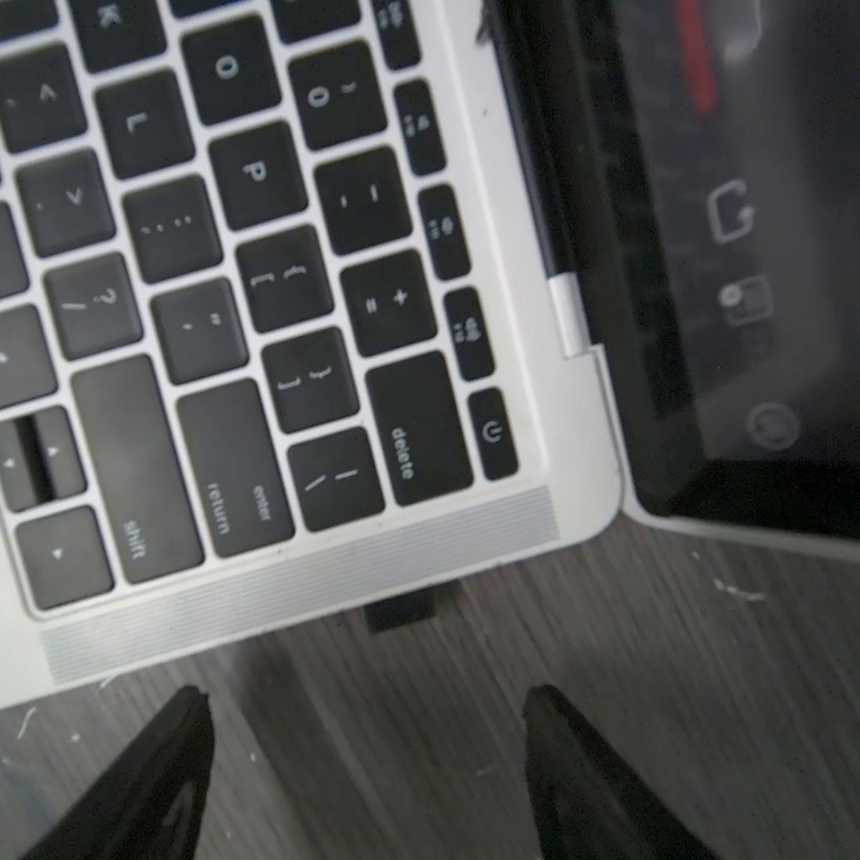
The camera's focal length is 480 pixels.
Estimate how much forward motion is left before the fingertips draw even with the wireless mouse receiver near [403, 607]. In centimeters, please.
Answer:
1.3 cm along the approach axis.
